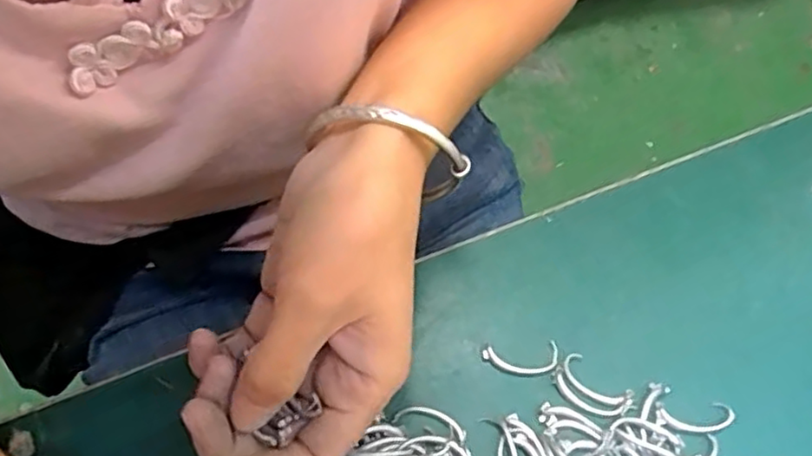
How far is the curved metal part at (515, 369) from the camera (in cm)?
27.6
